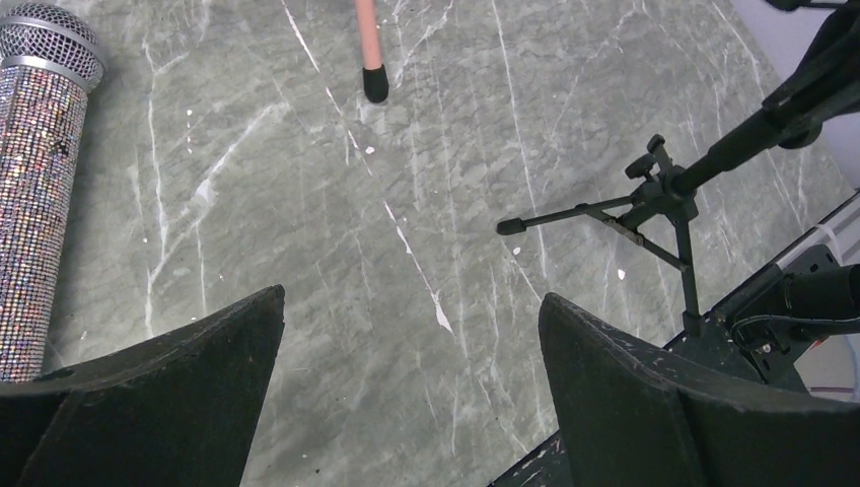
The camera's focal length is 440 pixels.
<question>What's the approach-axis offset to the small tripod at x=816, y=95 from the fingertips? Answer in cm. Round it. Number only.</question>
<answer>9</answer>
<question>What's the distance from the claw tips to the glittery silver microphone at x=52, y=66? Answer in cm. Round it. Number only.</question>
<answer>25</answer>
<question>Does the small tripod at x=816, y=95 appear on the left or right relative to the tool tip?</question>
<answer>right</answer>
